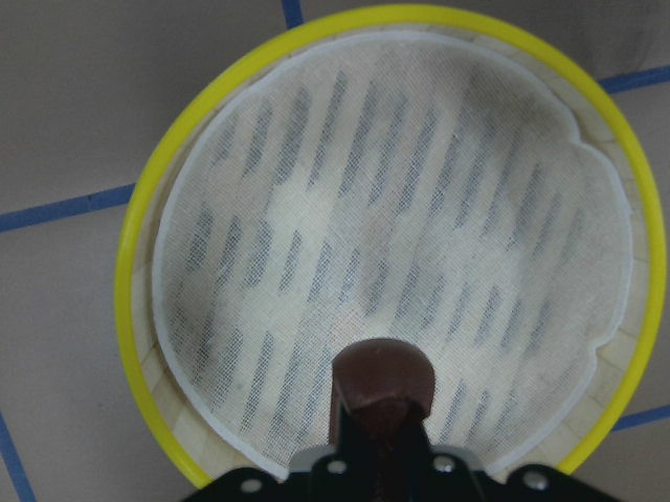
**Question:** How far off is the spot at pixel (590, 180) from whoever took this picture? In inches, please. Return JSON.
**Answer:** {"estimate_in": 8.5}

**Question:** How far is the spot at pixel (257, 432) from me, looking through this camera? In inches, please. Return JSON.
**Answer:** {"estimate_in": 9.0}

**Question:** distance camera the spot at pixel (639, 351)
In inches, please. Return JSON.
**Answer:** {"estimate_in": 8.1}

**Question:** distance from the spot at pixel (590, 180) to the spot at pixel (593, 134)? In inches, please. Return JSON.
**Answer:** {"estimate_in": 0.9}

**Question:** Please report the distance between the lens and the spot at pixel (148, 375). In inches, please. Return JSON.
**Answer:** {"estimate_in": 7.5}

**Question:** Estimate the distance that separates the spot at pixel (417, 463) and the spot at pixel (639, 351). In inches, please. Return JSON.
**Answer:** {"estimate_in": 5.5}

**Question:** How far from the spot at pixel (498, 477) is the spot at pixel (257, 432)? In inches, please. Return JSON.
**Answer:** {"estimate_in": 4.6}

